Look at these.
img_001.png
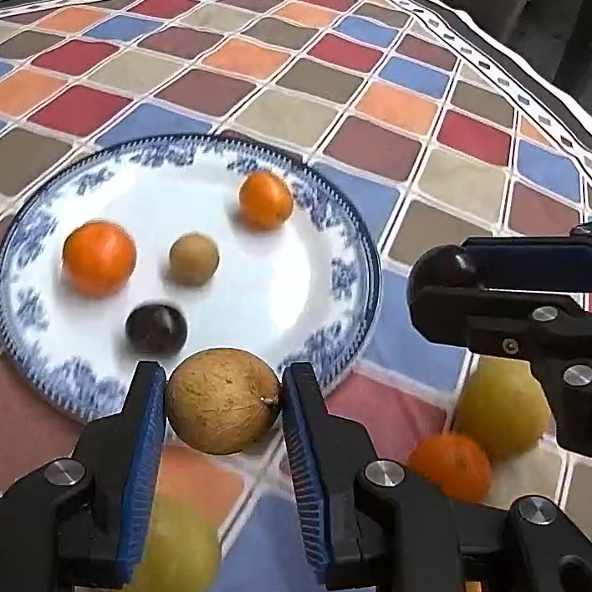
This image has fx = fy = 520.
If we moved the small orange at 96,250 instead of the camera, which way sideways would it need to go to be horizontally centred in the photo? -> Right
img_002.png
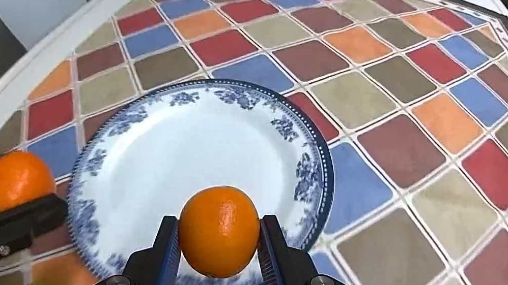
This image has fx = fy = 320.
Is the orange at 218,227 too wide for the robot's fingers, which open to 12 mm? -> Yes
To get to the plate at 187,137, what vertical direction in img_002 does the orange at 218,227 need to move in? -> Up
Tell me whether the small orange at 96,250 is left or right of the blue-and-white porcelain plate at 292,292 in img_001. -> Left
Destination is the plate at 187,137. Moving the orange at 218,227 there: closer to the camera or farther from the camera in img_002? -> Farther
